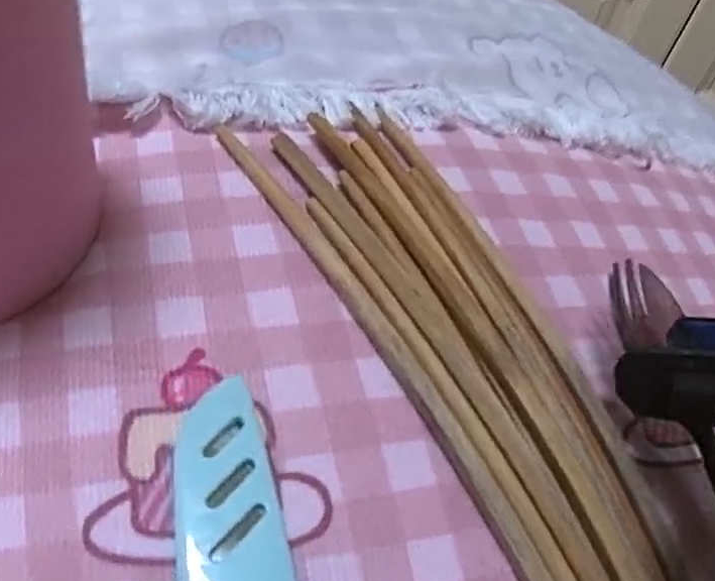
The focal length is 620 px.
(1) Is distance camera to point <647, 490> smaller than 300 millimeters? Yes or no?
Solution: yes
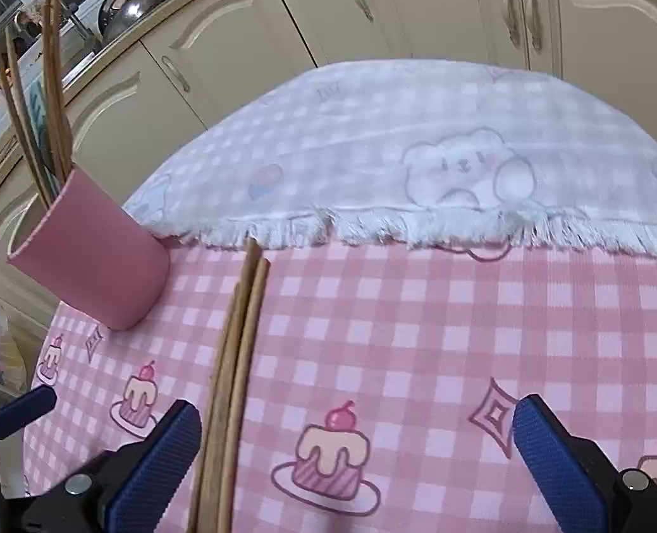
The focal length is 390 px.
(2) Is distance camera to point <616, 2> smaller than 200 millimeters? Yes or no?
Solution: no
